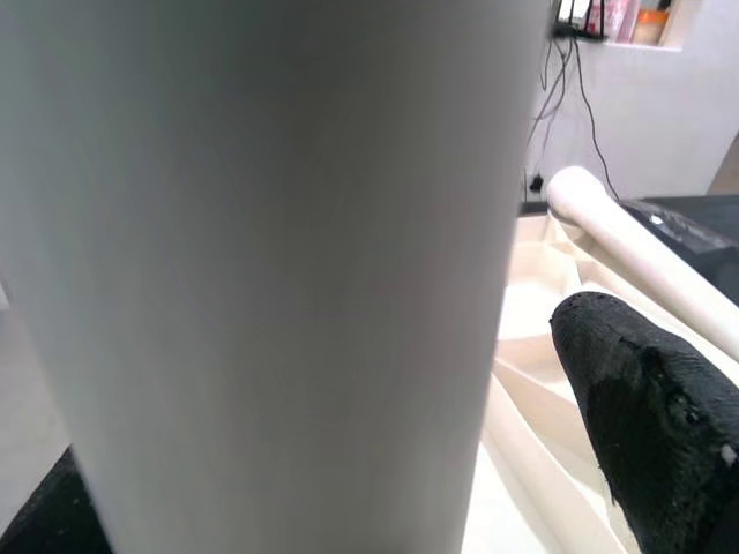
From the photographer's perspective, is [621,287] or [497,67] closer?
[497,67]

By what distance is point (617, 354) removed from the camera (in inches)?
3.00

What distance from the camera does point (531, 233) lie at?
43.0 centimetres

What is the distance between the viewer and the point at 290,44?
0.044 m

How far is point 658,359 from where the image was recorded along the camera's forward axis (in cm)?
6.9

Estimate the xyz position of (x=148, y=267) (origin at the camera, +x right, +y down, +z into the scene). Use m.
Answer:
(-0.025, -0.001, 0.052)

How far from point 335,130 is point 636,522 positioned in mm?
70

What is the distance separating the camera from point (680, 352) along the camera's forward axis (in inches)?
2.75

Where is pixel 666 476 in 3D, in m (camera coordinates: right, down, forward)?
(0.039, 0.027, 0.062)

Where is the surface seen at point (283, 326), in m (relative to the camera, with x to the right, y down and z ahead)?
(-0.010, 0.006, 0.054)

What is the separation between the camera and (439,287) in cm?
6.2

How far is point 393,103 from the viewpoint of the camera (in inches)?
1.90

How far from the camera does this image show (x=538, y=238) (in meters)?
0.434

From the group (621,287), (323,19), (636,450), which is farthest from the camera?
(621,287)

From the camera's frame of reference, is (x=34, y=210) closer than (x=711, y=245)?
Yes

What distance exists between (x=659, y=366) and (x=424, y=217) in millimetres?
43

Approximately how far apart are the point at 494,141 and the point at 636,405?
0.044 m

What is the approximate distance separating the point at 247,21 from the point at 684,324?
38.4 centimetres

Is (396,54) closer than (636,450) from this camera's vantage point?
Yes

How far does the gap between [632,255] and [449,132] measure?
40.6cm

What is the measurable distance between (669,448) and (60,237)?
80 mm

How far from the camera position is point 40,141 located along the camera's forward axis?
0.047 metres

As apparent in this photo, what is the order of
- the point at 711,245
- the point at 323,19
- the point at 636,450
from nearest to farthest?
the point at 323,19 < the point at 636,450 < the point at 711,245
